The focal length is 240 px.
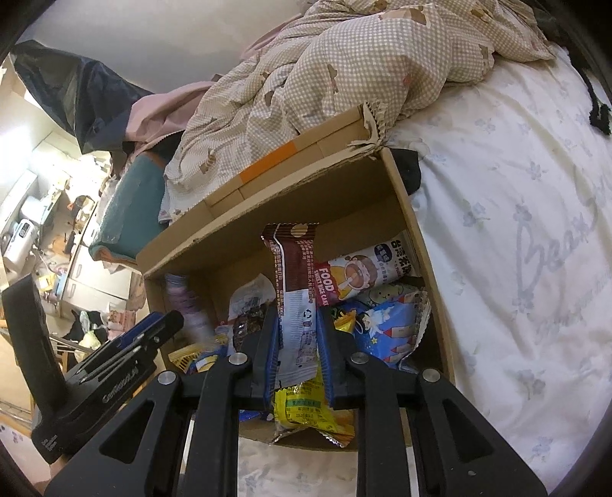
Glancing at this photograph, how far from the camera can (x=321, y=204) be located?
174 millimetres

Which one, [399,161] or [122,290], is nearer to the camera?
[399,161]

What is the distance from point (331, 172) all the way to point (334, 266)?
0.087m

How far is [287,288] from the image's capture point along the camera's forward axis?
0.123 meters

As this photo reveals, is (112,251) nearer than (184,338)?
No

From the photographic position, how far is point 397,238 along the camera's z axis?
7.29 inches

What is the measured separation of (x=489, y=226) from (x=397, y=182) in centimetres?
14.7

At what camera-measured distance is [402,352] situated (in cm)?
13.8

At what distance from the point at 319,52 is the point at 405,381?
392mm

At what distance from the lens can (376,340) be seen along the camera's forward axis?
5.74 inches

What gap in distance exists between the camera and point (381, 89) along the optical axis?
0.229 metres

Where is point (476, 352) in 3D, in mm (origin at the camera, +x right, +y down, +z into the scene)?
(147, 81, 139)

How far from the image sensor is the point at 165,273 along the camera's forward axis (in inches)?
9.55

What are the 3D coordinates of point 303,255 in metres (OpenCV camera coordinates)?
(0.004, 0.001, 0.128)

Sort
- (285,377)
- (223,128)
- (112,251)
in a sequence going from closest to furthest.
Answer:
(285,377), (112,251), (223,128)

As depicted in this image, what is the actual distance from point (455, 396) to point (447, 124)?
1.056 feet

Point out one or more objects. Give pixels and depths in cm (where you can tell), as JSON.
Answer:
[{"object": "box", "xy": [410, 216], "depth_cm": 10.6}, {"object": "brown snack bar", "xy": [292, 268], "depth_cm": 12.5}, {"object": "white floral sheet", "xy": [516, 229]}]

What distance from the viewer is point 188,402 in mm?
61
